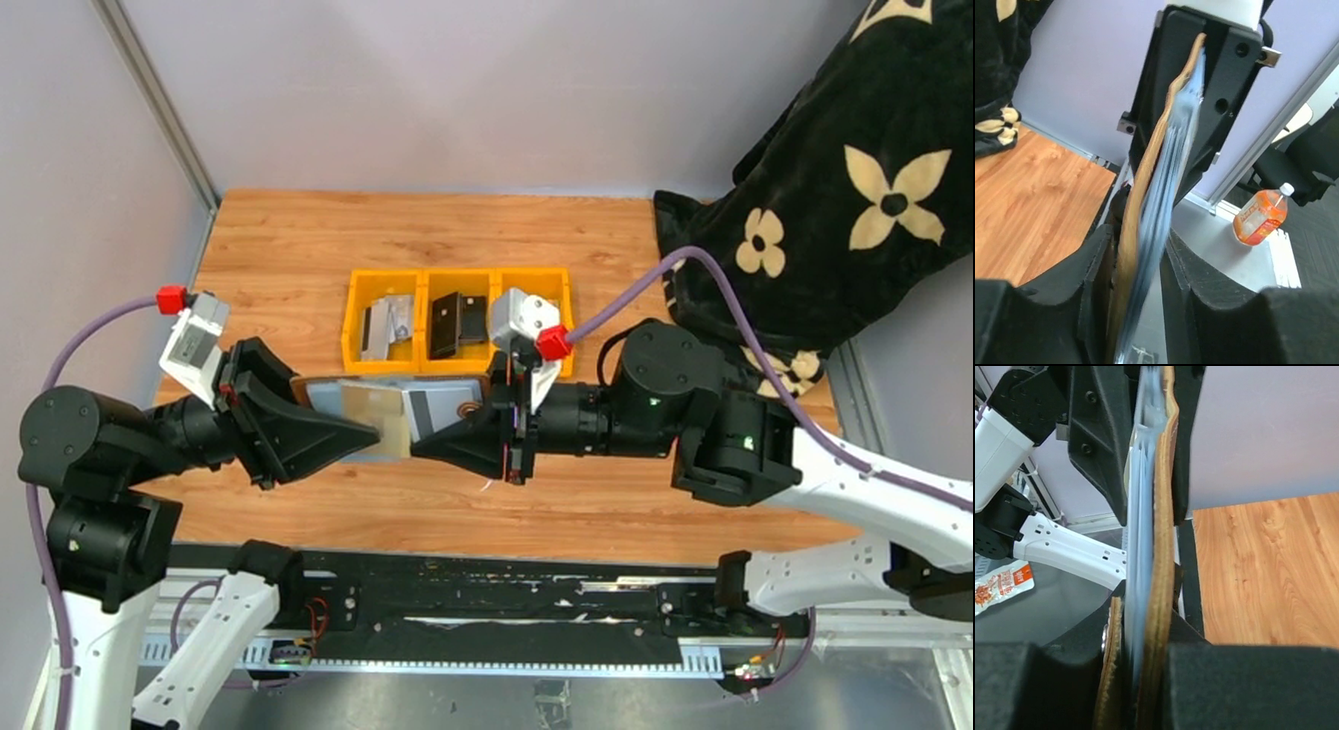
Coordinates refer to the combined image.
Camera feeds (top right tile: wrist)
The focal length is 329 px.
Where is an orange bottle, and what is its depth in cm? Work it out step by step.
Pixel: (1260, 216)
Endpoints: (1238, 240), (1290, 185)
Apparent size = √((1290 − 1238)² + (240 − 185)²) = 76 px
Actual size ≈ 20.8 cm
Distance = focal length × actual size / apparent size = 329 × 20.8 / 76 = 90.0 cm
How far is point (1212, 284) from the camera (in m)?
0.077
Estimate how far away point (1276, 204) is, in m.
0.846
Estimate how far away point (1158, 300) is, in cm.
67.2
